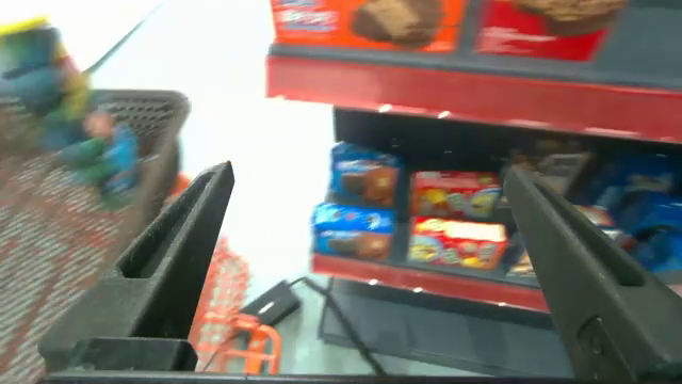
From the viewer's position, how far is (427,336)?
0.94m

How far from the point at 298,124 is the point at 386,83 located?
1.29 m

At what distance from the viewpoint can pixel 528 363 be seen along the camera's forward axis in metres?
0.91

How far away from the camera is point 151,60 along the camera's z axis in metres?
1.90

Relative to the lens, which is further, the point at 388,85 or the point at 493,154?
the point at 493,154

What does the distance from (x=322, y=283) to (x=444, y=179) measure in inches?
23.99

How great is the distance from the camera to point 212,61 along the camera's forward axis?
188.2 centimetres

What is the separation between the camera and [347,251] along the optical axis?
63.0cm

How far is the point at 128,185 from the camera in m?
0.36

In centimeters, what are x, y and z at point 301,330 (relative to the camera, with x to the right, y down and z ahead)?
(-12.8, 39.3, 101.7)

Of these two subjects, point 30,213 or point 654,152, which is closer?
point 30,213

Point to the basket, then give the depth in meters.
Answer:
(75, 203), 0.382 meters

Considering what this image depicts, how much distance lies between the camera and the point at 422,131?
637mm

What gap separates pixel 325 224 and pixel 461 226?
22.8 cm

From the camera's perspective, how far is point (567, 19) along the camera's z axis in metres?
0.29

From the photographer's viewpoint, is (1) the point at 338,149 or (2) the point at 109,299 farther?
(1) the point at 338,149

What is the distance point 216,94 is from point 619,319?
1.86 meters

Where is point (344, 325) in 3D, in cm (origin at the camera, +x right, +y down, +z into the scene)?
(-0.2, 35.2, 94.4)
